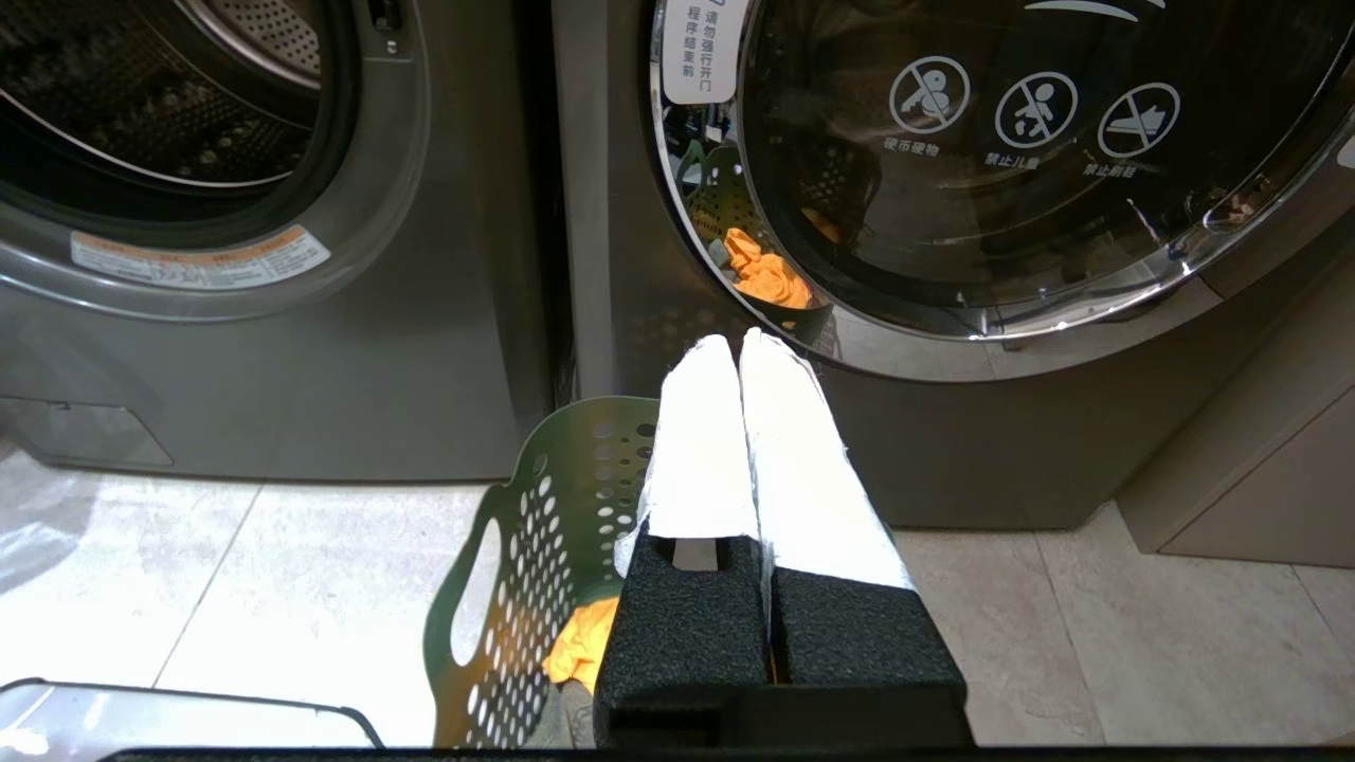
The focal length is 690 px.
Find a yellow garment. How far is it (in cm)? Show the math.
Location: (769, 282)
Edges: (728, 251), (807, 306)
Span in the image = √((807 − 728)² + (306 − 251)²) = 96 px
Physical span ≈ 8.5 cm
Depth = focal length × physical span / span in the image = 690 × 8.5 / 96 = 61.1 cm
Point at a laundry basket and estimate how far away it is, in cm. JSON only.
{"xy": [553, 516], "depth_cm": 63.4}
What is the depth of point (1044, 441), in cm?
73.0
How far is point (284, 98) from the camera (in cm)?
100.2
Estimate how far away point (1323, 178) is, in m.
0.485
